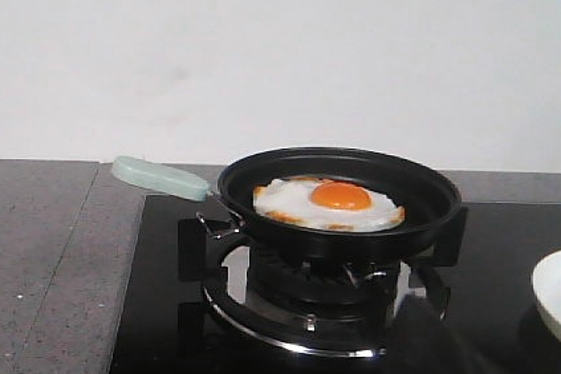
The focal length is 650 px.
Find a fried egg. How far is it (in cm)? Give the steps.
Location: (316, 203)
Edges: (254, 197), (403, 212)
Span in the image = sqrt((403 - 254)**2 + (212 - 197)**2) = 150 px
Real span ~ 10.6 cm
Depth = focal length * real span / span in the image = 650 * 10.6 / 150 = 45.9 cm
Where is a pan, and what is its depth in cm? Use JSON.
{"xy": [430, 198], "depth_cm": 47.2}
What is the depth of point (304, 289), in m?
0.441
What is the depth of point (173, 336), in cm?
44.2
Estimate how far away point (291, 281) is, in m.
0.446
